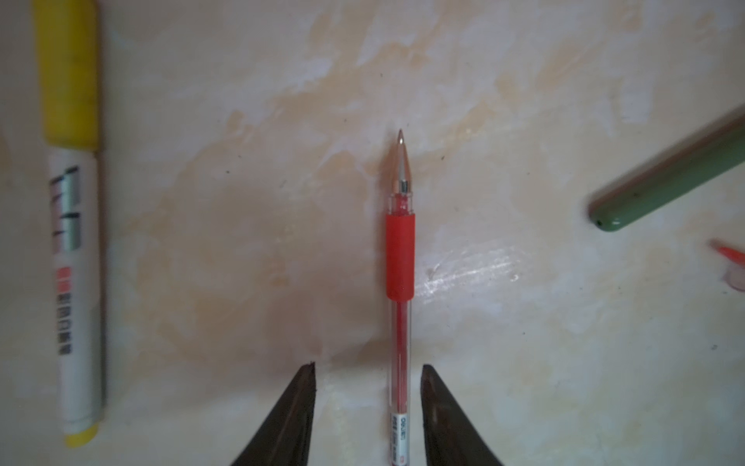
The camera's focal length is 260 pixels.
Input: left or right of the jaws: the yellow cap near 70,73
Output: Left.
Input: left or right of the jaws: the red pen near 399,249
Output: Right.
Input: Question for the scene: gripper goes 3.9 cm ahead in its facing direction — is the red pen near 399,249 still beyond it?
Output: No.
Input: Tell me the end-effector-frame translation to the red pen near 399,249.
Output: 0.5 in right, then 1.6 in up, then 0.7 in forward.
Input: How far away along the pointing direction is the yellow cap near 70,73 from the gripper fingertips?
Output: Around 0.9 in.
